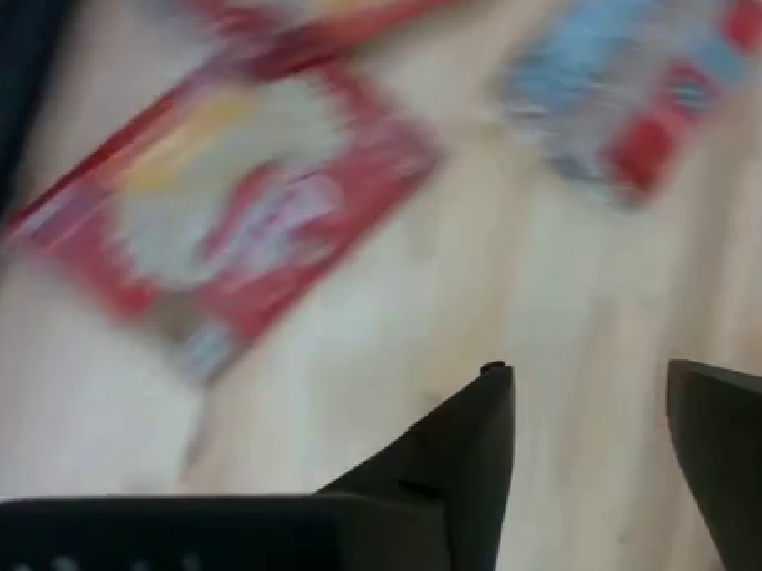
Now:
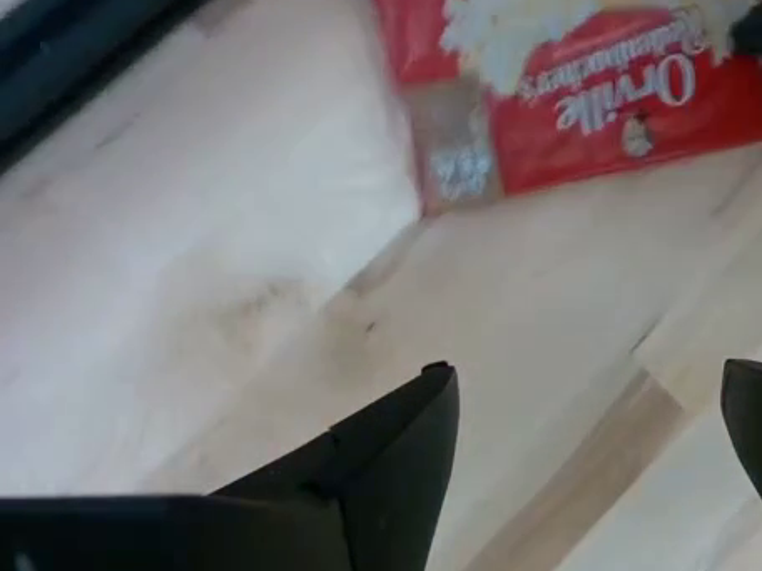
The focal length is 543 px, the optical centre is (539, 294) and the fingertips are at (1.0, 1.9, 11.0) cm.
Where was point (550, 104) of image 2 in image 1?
[241, 265]
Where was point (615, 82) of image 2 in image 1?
[280, 220]
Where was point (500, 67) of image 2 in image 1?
[187, 265]
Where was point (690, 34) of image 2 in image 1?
[310, 162]
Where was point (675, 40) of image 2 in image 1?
[304, 169]
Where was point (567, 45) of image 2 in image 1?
[230, 220]
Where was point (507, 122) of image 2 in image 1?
[218, 297]
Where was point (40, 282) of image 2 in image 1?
out of view
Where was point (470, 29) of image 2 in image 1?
[153, 253]
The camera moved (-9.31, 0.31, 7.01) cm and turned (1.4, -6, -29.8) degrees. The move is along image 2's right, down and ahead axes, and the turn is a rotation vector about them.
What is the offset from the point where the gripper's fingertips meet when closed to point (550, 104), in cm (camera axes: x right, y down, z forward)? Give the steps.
Same point in image 1: (241, 265)
Lens distortion: small
With the camera's turn undone = (241, 265) rotated by (-1.4, 6, 29.8) degrees = (357, 156)
Parallax in x = 357 − 550 = -193 px
Pixels from centre = 357 − 539 = -182 px
Depth = (focal length × move right − pixels from centre × move ahead) / parallax = (543 × (-9.31) − (-182) × 7.01) / (-193) = (-5055.33 − (-1275.82)) / (-193) = -3779.51 / (-193) = 19.6 cm
Right of the camera = (x − centre x) × depth / focal length = (550 − 539) × 19.6 / 543 = 0.4 cm
Down from the camera = (y − centre y) × depth / focal length = (104 − 294) × 19.6 / 543 = -6.9 cm
Offset = (right, down, depth) − fingertips = (0.4, -6.9, 19.6) − (1.0, 1.9, 11.0) = (-0.6, -8.8, 8.6) cm
Between the fingers? no
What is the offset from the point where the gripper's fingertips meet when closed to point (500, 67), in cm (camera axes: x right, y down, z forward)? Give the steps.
Same point in image 1: (187, 265)
Lens distortion: small
With the camera's turn undone = (187, 265) rotated by (-1.4, 6, 29.8) degrees = (315, 132)
Parallax in x = 315 − 500 = -185 px
Pixels from centre = 315 − 539 = -224 px
Depth = (focal length × move right − pixels from centre × move ahead) / parallax = (543 × (-9.31) − (-224) × 7.01) / (-185) = (-5055.33 − (-1570.24)) / (-185) = -3485.09 / (-185) = 18.8 cm
Right of the camera = (x − centre x) × depth / focal length = (500 − 539) × 18.8 / 543 = -1.4 cm
Down from the camera = (y − centre y) × depth / focal length = (67 − 294) × 18.8 / 543 = -7.9 cm
Offset = (right, down, depth) − fingertips = (-1.4, -7.9, 18.8) − (1.0, 1.9, 11.0) = (-2.4, -9.8, 7.8) cm
Between the fingers? no
